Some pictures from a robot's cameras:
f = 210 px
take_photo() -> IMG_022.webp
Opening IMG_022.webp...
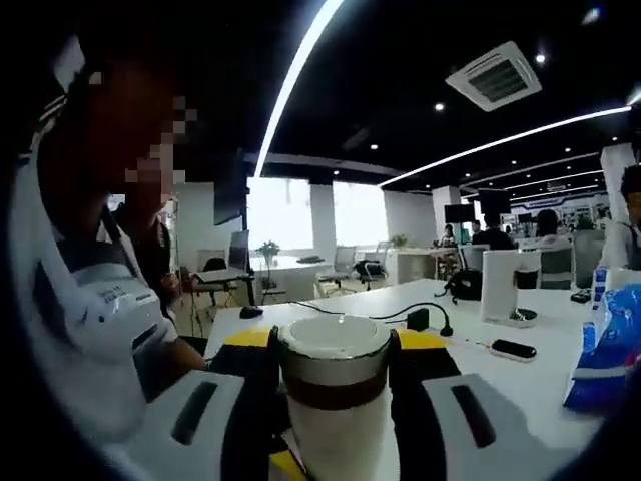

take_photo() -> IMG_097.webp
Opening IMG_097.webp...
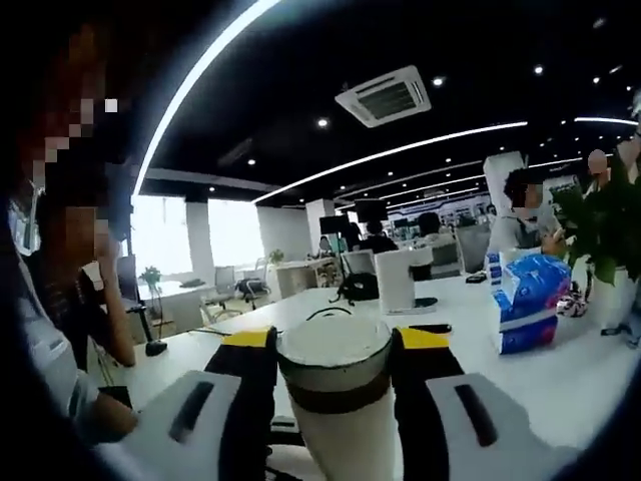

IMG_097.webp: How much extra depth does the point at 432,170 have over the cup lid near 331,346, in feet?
16.5

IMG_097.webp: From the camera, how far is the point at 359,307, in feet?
2.6

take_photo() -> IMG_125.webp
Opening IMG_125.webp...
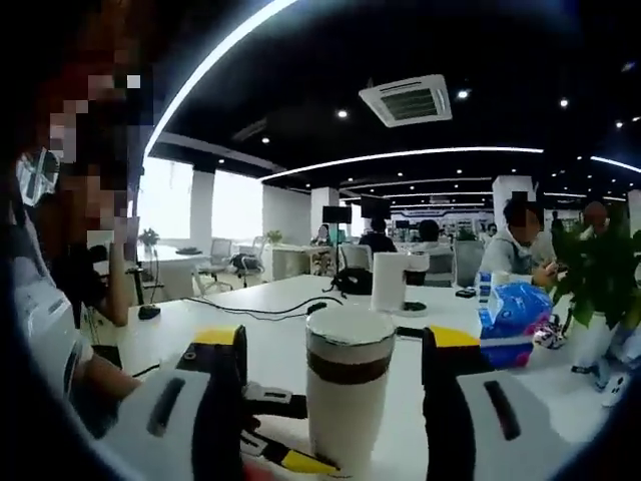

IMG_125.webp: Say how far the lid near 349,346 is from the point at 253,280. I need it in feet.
12.6

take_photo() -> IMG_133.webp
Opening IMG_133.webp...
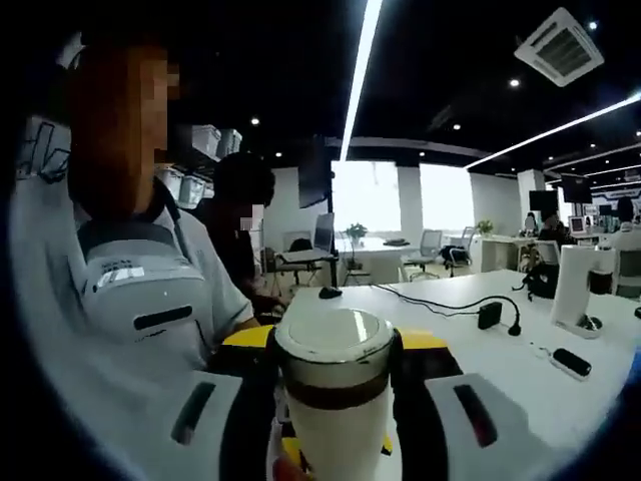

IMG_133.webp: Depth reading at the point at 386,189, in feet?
16.3

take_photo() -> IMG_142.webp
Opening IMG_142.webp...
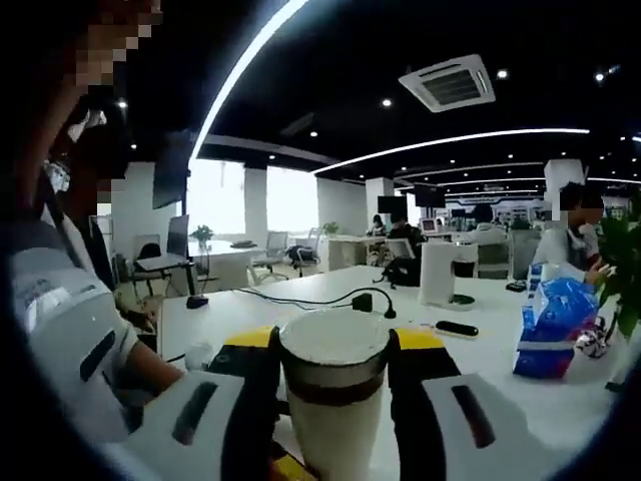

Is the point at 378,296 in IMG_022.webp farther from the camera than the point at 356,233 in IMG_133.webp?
No

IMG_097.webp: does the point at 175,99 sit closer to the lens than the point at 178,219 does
Yes

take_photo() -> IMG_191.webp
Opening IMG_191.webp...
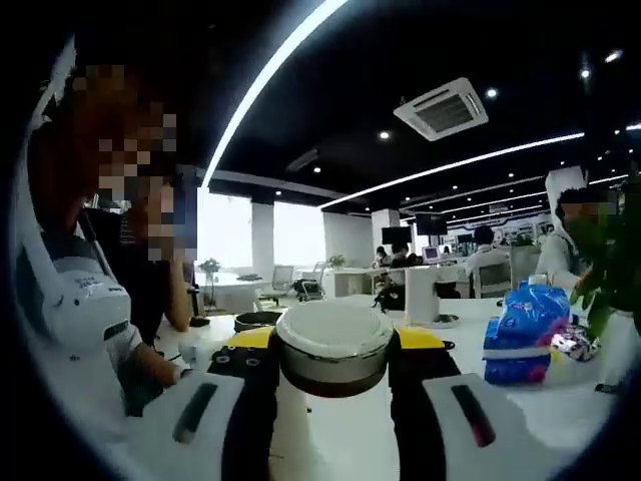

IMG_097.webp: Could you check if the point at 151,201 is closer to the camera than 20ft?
Yes

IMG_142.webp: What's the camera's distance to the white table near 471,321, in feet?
1.6

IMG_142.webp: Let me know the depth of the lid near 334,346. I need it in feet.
0.3

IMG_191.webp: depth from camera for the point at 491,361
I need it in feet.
0.8

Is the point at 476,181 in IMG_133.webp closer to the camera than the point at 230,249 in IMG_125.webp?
No

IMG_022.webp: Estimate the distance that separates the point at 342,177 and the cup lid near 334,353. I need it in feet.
19.1

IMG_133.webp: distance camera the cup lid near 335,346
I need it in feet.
0.3

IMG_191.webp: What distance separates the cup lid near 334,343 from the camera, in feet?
0.3

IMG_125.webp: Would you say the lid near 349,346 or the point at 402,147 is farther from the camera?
point at 402,147

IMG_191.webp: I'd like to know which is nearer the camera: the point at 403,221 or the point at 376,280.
point at 376,280

